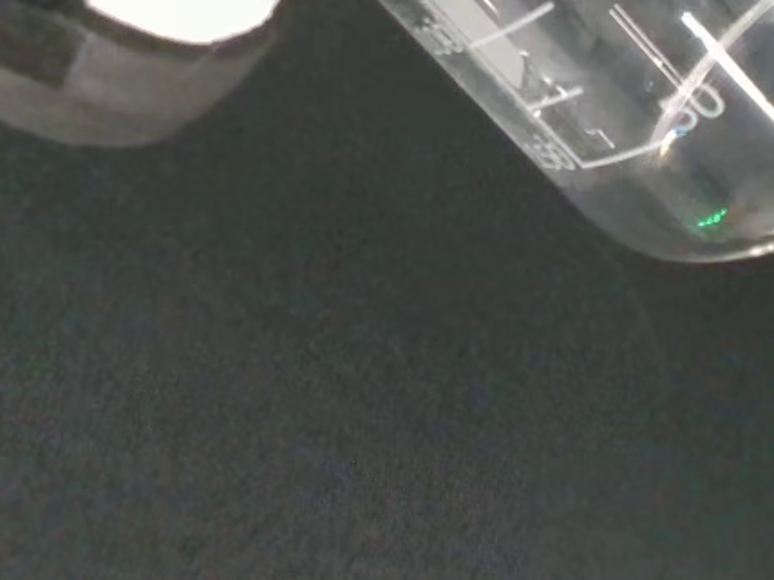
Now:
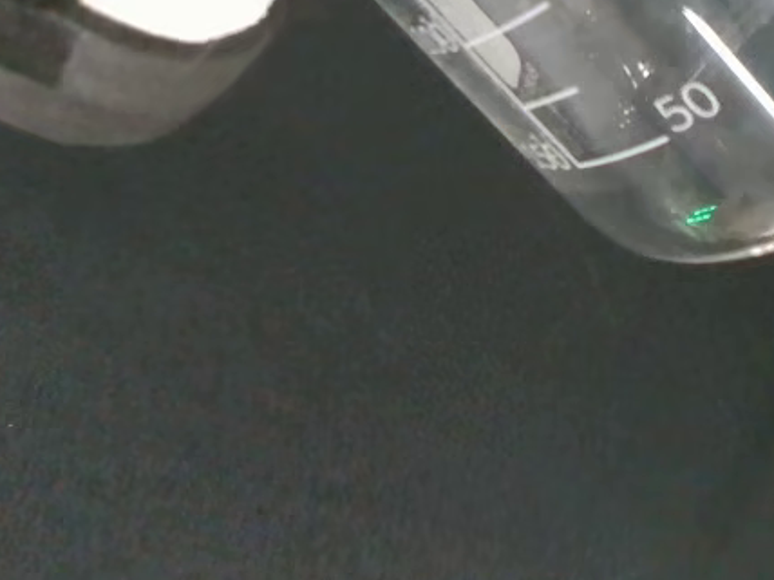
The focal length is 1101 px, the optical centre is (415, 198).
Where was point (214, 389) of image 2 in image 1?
[238, 444]
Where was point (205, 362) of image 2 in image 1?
[228, 416]
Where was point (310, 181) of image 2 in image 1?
[335, 222]
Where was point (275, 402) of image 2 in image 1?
[304, 455]
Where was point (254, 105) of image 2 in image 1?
[273, 144]
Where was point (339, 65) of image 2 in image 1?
[364, 98]
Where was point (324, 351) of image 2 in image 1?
[354, 401]
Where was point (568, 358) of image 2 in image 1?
[617, 400]
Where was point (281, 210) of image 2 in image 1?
[305, 254]
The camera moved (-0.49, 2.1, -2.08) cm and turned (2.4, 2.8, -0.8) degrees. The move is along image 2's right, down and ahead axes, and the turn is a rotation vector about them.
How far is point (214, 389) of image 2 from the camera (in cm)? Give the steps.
Same point in image 1: (238, 444)
Lens distortion: small
Corrected for the turn = (238, 444) rotated by (-2.4, -2.8, 0.8) degrees = (176, 493)
Parallax in y = 493 - 389 = 104 px
Pixels from centre = 493 - 198 = 295 px
Depth = (focal length · move down - pixels from centre · move ahead) / parallax = (1101 · 2.1 - 295 · (-2.08)) / 104 = (2312.1 - (-613.6)) / 104 = 2925.7 / 104 = 28.1 cm
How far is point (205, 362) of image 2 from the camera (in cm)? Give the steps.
Same point in image 1: (228, 416)
Lens distortion: small
Corrected for the turn = (228, 416) rotated by (-2.4, -2.8, 0.8) degrees = (167, 464)
Parallax in y = 464 - 362 = 102 px
Pixels from centre = 464 - 198 = 266 px
Depth = (focal length · move down - pixels from centre · move ahead) / parallax = (1101 · 2.1 - 266 · (-2.08)) / 102 = (2312.1 - (-553.28)) / 102 = 2865.38 / 102 = 28.1 cm
